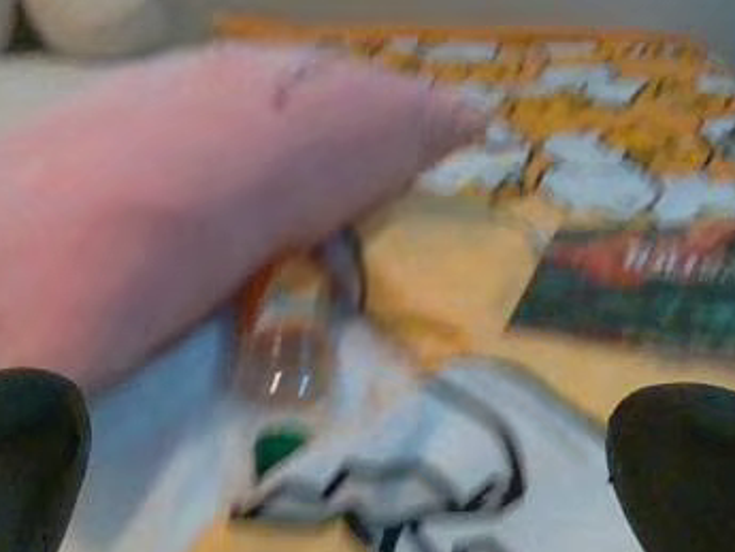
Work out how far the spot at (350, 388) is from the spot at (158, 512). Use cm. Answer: About 14 cm.
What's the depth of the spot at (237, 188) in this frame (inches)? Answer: About 18 in.
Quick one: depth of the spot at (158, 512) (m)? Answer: About 0.40 m.
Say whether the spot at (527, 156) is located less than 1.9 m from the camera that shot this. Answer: Yes.
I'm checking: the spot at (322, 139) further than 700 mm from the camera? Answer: No.
